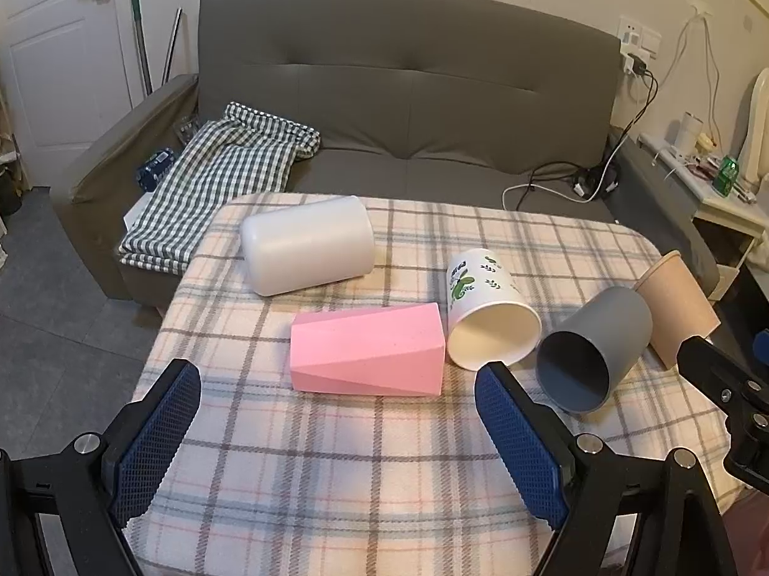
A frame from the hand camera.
Printed on a clear overhead transparency and flipped over, which side of the white cup near (308, 246) would the leaf-print paper cup near (488, 311) show up on, right or left? left
If this shot were displayed unmirrored, unlike a selfie preview, is the white cup near (308, 246) on the left or right of the leaf-print paper cup near (488, 311)? left
Splitting the image down the middle, would the right piece hold less or more of the checked cloth near (227, 165) than the left piece? less
To centre the checked cloth near (227, 165) by extending the frame, which side should I extend, left or right? left
